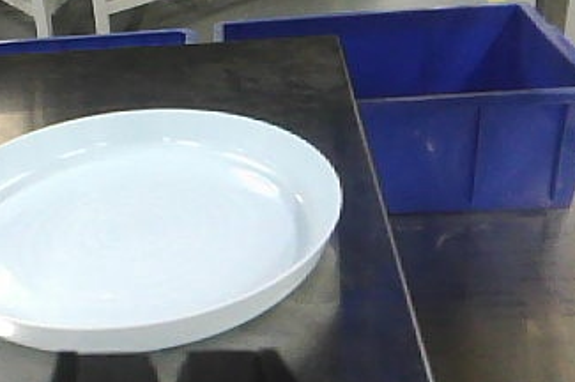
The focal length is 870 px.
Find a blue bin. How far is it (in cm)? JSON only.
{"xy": [475, 98], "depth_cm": 108.8}
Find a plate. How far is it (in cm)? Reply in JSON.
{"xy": [124, 230], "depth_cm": 39.6}
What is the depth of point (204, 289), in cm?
35.0
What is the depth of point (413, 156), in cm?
114.6
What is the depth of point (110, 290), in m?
0.356
